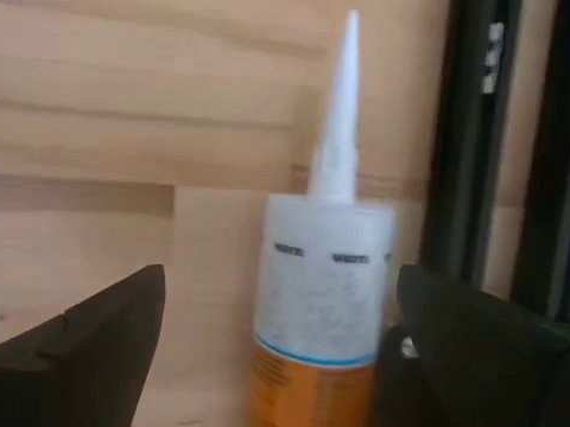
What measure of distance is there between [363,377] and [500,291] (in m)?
0.100

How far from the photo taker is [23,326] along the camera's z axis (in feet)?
0.501

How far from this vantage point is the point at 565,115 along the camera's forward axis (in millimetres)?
192

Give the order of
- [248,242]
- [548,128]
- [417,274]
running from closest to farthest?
[417,274], [248,242], [548,128]

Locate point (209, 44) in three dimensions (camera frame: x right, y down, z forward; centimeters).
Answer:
(-3.2, -7.1, 16.0)

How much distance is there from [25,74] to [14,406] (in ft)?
0.472

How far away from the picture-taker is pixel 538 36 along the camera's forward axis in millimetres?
196

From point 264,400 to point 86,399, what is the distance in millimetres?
101

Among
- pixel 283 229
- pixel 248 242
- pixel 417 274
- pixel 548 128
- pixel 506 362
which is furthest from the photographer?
pixel 548 128

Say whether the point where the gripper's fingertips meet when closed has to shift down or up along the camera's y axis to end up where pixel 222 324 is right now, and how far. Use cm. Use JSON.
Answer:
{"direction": "down", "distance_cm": 3.2}

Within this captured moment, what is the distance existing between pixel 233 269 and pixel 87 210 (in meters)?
0.068

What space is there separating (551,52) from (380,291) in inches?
5.80

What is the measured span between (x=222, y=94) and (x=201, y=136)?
20mm

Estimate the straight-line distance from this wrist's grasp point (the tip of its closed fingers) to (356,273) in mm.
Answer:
42

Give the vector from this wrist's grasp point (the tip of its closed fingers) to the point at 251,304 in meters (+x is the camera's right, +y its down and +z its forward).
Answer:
(-0.016, 0.023, 0.068)

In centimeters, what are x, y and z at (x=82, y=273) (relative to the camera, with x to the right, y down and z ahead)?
(-8.7, 2.6, 15.7)

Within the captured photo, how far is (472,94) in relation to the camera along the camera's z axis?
0.175m

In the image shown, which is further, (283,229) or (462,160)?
(462,160)

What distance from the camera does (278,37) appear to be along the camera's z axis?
0.547ft

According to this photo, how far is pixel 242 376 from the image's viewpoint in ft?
0.594

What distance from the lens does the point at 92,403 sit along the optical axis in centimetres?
6.4

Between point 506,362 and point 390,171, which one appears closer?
point 506,362

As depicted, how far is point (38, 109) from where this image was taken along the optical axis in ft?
0.476

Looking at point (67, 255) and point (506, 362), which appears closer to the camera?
point (506, 362)

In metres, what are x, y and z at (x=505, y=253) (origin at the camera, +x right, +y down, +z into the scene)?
(0.111, 0.020, 0.206)

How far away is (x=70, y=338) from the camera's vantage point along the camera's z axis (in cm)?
6.0

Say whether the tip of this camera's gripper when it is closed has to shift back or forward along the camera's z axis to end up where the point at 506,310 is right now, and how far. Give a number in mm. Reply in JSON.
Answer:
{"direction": "back", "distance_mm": 29}
